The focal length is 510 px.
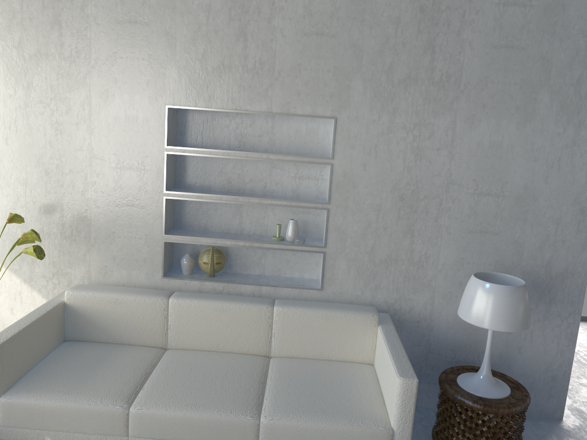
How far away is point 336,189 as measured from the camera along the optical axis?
112 inches

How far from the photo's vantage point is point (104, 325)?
2.76m

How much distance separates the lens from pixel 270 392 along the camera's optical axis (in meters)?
2.38

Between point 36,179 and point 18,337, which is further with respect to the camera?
point 36,179

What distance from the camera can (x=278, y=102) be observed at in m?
2.76

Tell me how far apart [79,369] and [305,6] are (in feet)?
7.08

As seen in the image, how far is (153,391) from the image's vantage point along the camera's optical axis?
232 centimetres

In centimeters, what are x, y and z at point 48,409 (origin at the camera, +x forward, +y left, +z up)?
(219, 106, -82)

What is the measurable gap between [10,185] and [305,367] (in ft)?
6.39

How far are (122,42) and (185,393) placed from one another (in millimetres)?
1843

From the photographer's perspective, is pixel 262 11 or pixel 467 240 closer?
pixel 262 11

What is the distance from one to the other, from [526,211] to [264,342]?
1620 mm

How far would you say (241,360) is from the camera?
8.76ft

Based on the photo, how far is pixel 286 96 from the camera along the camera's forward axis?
2758 millimetres

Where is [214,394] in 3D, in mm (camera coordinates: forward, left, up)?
(2316, 362, -795)

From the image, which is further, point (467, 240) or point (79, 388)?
point (467, 240)

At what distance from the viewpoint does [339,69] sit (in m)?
2.73

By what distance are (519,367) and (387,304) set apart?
0.87m

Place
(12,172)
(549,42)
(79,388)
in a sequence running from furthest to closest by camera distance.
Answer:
(12,172), (549,42), (79,388)

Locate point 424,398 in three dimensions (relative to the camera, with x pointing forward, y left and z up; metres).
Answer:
(3.04, -0.78, -1.07)

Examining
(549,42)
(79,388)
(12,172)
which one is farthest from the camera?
(12,172)

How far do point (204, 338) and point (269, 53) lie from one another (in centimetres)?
157

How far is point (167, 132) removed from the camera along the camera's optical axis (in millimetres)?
2822
